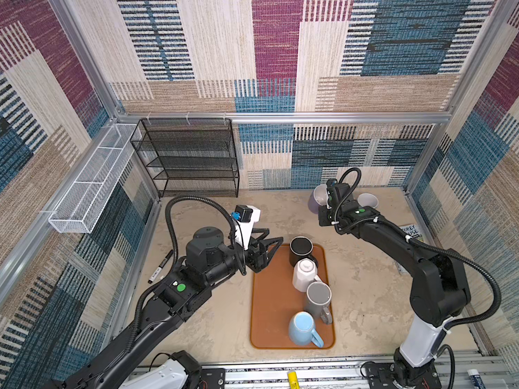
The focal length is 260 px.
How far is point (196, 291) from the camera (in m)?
0.489
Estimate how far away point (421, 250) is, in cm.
53.0
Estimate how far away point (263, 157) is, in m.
1.140
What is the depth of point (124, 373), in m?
0.423
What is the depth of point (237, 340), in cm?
82.3
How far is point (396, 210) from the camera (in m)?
1.152
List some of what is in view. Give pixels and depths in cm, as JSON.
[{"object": "grey mug", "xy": [319, 294], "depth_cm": 79.3}, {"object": "black mug", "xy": [301, 246], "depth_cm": 92.2}, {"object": "black wire shelf rack", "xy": [174, 151], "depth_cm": 110.6}, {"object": "white mug", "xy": [305, 270], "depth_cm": 84.8}]
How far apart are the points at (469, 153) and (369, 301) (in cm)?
60.3
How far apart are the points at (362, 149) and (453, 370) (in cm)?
81.9
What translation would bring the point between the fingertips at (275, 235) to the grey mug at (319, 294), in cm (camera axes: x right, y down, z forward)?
13.3, 18.7, 13.6
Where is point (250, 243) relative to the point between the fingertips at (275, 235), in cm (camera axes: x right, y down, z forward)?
-5.6, 1.3, -7.7
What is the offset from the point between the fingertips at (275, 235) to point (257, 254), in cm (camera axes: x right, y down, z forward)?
-3.9, 3.3, -9.4
